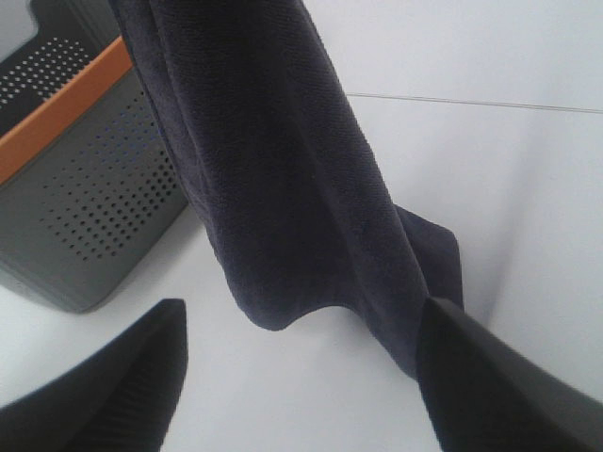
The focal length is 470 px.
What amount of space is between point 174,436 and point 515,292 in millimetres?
293

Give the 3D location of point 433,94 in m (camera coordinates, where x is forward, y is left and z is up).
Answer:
(0.554, -0.155, 0.135)

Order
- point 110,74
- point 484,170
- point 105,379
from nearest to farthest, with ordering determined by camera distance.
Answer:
point 105,379, point 110,74, point 484,170

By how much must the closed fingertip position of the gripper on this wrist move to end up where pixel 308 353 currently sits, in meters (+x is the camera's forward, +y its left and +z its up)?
(0.270, -0.006, -0.088)

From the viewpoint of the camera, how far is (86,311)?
503 mm

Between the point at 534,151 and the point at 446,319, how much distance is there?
405 mm

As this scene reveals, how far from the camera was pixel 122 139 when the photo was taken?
1.391 feet

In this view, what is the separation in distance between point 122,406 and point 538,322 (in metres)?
0.34

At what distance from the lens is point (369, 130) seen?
54.8 centimetres

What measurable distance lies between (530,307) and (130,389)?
0.34 meters

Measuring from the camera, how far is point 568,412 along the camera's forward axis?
0.07 meters

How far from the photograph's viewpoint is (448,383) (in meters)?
0.10

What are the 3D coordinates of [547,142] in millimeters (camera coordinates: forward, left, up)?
(454, -235, 64)

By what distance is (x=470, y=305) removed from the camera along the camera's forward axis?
37.4 cm

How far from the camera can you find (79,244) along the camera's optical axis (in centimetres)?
42.9

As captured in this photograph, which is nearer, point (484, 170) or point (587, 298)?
point (587, 298)

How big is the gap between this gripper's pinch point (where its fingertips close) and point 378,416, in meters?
0.26

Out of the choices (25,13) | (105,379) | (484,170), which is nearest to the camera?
(105,379)

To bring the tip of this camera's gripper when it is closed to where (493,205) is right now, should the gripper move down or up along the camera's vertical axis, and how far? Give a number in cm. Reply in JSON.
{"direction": "up", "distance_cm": 3.5}

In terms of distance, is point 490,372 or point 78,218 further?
point 78,218

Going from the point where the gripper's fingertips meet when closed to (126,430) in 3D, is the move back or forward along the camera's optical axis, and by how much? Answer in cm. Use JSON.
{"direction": "back", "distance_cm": 3.9}

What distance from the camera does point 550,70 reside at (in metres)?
0.52

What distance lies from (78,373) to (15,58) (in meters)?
0.64

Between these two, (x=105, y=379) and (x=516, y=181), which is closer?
(x=105, y=379)

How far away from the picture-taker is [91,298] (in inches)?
18.55

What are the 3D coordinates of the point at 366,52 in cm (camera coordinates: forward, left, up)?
(65.6, -9.1, 21.9)

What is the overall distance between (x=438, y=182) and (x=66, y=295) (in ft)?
1.22
